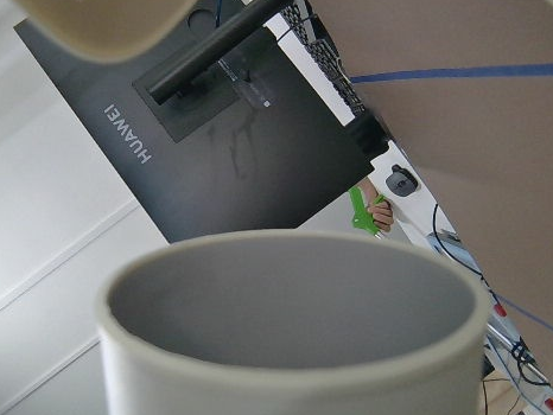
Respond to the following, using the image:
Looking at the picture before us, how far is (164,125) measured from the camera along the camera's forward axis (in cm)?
82.6

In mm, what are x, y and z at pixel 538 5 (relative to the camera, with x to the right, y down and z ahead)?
(168, -131, 365)

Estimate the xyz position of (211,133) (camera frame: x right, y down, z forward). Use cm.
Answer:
(-9.8, -11.2, 82.6)

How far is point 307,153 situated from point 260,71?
147 millimetres

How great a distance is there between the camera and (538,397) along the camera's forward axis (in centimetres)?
136.4

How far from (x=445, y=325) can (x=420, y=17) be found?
16.80 inches

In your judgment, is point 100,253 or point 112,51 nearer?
point 112,51

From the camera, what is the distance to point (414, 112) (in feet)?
2.14

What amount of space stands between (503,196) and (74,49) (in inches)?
22.59

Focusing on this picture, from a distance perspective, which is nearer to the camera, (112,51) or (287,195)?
(112,51)

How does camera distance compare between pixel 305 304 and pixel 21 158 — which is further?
pixel 21 158

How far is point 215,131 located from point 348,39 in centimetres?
25.2

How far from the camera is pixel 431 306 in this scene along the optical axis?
0.443 feet

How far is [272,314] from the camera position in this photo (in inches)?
6.14

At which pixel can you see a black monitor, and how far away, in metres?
[217,116], 0.829 metres

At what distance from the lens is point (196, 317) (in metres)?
0.15

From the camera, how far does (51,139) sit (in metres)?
2.48

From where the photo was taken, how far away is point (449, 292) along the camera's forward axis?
0.430ft
